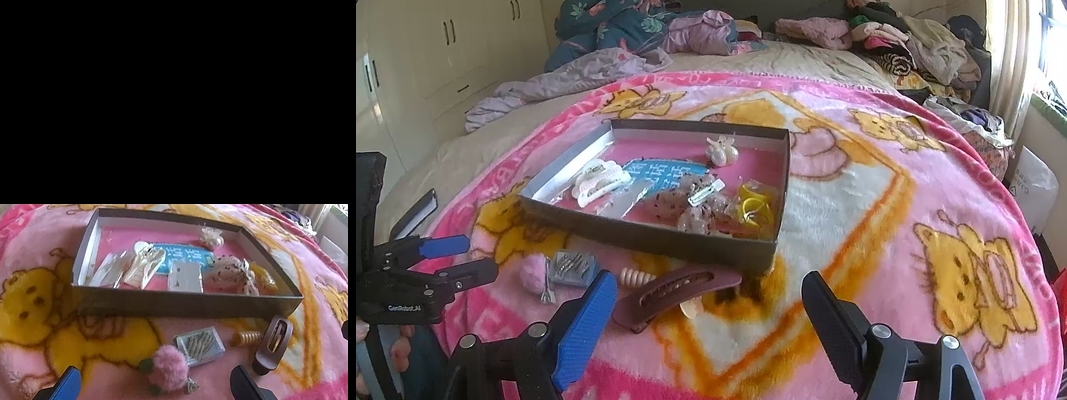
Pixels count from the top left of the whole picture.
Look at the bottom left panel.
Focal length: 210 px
Operator: Tell me the distance between the fluffy pink pompom clip at (168, 371) and the ridged cream-coloured clip at (248, 338). Reply in plain English.
Robot: I'd say 11.0 cm.
Operator: What would you say the width of the fluffy pink pompom clip at (168, 371) is? Reply in plain English.
Robot: Looks like 3.5 cm.
Operator: Need to know the nearer one: the fluffy pink pompom clip at (168, 371) or the ridged cream-coloured clip at (248, 338). Reply in plain English.
Robot: Pretty sure it's the fluffy pink pompom clip.
